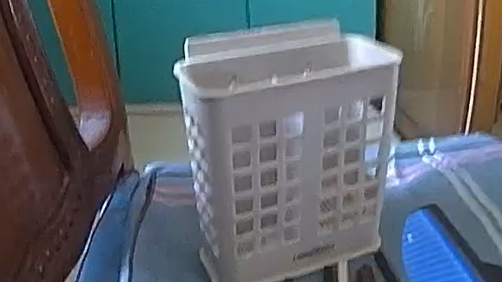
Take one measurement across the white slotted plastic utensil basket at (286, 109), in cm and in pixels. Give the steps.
Actual size ≈ 18.1 cm
Opposite edges: (282, 26), (318, 267)
Size in pixels = √((318 - 282)² + (267 - 26)²) = 244 px
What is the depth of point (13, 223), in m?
0.261
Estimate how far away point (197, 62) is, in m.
0.373
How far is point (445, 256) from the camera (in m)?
0.092
